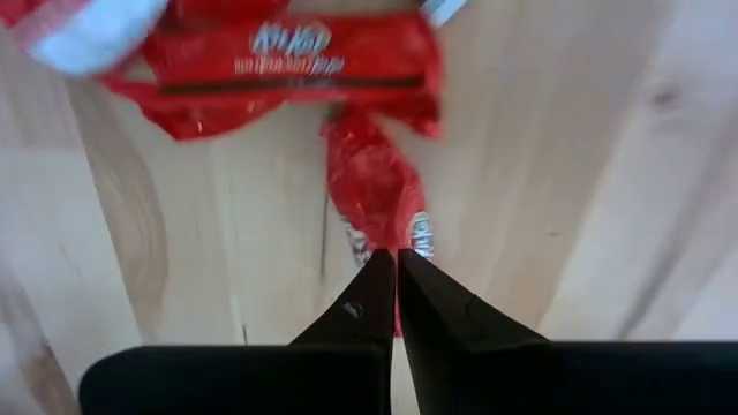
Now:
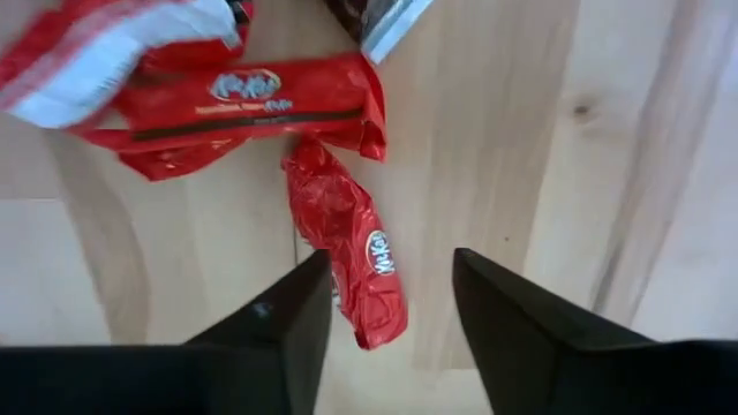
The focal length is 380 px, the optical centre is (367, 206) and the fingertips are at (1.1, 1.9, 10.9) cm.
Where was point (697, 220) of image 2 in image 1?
out of view
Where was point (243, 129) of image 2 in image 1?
[285, 90]
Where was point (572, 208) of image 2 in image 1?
[630, 207]
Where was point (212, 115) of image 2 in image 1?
[251, 72]
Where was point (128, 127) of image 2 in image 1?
[155, 79]
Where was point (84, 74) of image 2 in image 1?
[109, 13]
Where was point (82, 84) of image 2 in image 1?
[105, 23]
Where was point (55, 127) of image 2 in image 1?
[75, 73]
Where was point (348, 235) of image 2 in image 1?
[393, 214]
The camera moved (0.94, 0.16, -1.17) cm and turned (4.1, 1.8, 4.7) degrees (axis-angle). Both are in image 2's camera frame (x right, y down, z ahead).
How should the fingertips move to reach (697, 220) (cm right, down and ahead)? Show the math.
In image 1: out of view, so can't triangulate
Depth ≈ 15.1 cm
Right of the camera ≈ 13.3 cm
Down from the camera ≈ 0.6 cm
Offset = (right, down, depth) - fingertips = (13.3, 0.6, 15.1) - (1.1, 1.9, 10.9) = (12.2, -1.3, 4.2) cm
Between the fingers? no
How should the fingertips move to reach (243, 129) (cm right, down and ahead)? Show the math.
In image 1: (285, 90)
Lens distortion: small
Without the rotation = (285, 90) rotated by (-4.1, -1.8, -4.7) degrees = (266, 126)
Shift in x = 266 - 243 = 23 px
Pixels from centre = 266 - 367 = -101 px
Depth = (focal length * move right - pixels from centre * move ahead) / shift = (380 * 0.94 - (-101) * (-1.17)) / 23 = (357.2 - 118.17) / 23 = 239.03 / 23 = 10.4 cm
Right of the camera = (x - centre x) * depth / focal length = (243 - 367) * 10.4 / 380 = -3.4 cm
Down from the camera = (y - centre y) * depth / focal length = (129 - 206) * 10.4 / 380 = -2.1 cm
Offset = (right, down, depth) - fingertips = (-3.4, -2.1, 10.4) - (1.1, 1.9, 10.9) = (-4.5, -4.0, -0.5) cm
Between the fingers? no
